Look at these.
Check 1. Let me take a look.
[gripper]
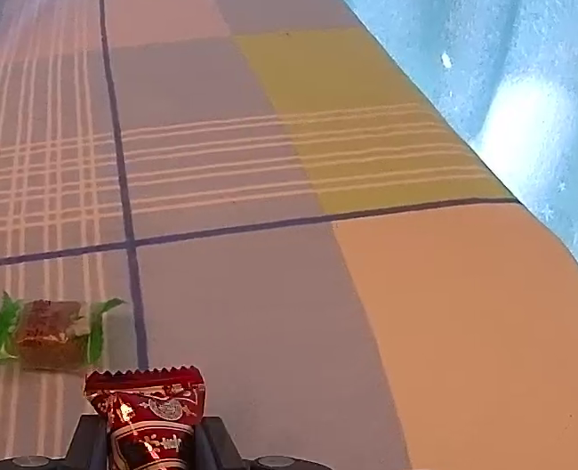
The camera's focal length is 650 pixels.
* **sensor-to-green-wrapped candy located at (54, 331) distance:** 0.20 m.
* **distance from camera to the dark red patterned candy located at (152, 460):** 0.13 m.
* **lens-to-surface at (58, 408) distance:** 0.19 m.
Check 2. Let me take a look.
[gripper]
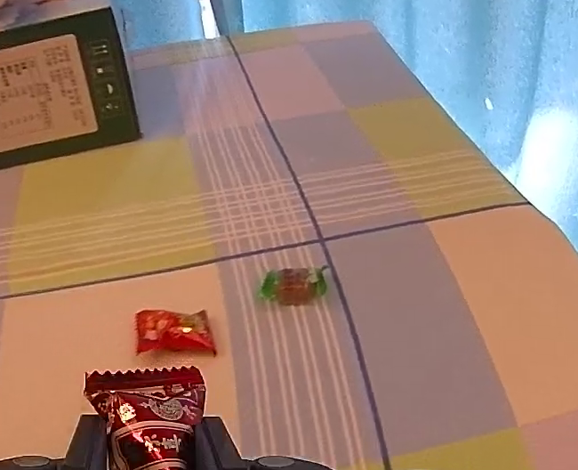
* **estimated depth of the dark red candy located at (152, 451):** 0.13 m.
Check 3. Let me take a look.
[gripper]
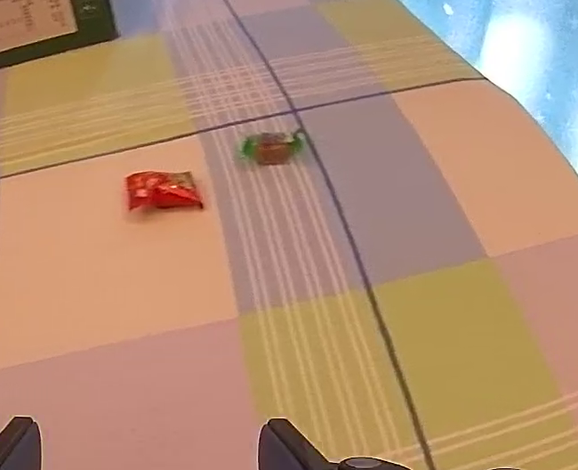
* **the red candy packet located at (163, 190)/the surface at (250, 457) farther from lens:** The red candy packet located at (163, 190).
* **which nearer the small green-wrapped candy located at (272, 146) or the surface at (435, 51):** The small green-wrapped candy located at (272, 146).
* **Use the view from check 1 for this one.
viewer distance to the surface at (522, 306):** 0.24 m.
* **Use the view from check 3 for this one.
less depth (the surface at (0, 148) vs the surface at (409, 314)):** The surface at (409, 314).
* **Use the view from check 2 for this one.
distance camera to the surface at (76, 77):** 0.54 m.
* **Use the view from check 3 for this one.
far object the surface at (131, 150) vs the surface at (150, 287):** The surface at (131, 150).
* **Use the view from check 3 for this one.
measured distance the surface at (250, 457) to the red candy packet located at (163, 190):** 0.19 m.
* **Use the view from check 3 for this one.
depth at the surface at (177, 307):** 0.36 m.
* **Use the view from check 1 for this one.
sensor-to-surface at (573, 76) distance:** 0.69 m.
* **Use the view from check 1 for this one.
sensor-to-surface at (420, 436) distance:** 0.19 m.
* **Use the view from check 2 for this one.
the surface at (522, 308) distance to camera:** 0.40 m.
